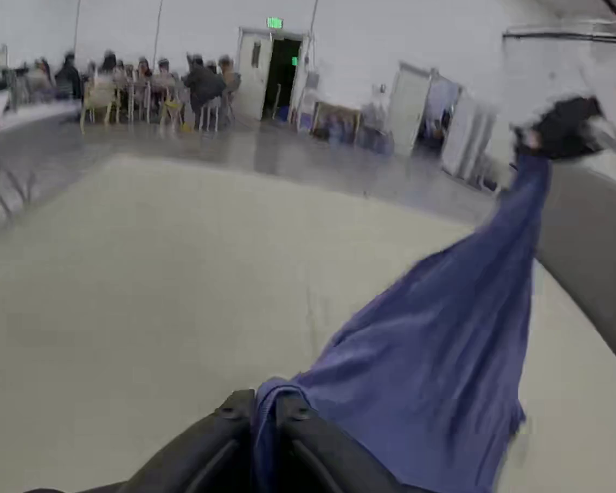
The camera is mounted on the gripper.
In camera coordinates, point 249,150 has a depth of 402.7 cm.
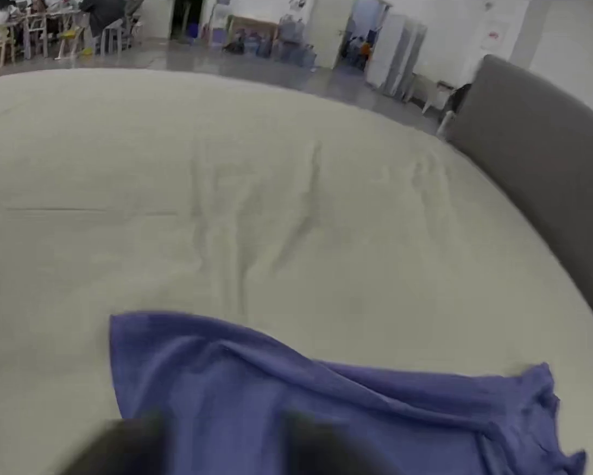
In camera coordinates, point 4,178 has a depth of 31.5 cm.
